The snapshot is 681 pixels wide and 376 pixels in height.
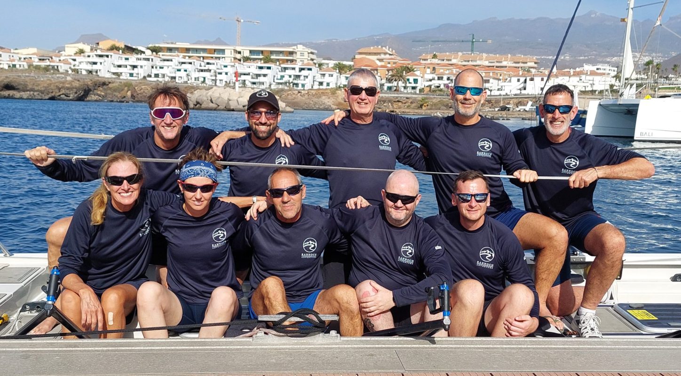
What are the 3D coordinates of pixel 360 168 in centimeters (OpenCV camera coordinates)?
(16, -16, 447)

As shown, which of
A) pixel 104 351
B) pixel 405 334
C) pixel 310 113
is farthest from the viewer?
pixel 310 113

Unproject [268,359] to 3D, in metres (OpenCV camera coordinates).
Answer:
(-0.35, 0.83, 2.76)

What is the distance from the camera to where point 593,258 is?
507 cm

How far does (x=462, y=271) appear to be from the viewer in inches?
154

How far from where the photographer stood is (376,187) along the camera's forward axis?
14.6 feet

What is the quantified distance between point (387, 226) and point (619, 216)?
42.6ft

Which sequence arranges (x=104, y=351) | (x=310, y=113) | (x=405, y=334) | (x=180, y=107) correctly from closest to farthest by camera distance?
(x=104, y=351)
(x=405, y=334)
(x=180, y=107)
(x=310, y=113)

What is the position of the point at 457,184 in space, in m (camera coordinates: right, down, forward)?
(0.79, -0.02, 3.86)

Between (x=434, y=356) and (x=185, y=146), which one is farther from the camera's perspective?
(x=185, y=146)

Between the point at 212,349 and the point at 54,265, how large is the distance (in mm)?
1655

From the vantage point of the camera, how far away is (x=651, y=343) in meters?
3.04

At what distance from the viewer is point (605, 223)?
14.1ft

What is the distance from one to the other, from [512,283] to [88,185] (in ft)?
45.0

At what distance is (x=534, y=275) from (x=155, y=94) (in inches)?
126

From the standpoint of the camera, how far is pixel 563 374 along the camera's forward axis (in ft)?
9.03

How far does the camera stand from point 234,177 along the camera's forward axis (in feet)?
14.7

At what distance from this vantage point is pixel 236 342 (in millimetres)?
2875

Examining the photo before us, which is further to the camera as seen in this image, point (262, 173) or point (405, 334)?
point (262, 173)

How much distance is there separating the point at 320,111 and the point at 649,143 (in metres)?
47.9

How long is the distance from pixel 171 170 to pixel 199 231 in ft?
2.65

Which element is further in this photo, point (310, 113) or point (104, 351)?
point (310, 113)

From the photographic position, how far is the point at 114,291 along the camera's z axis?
348 cm
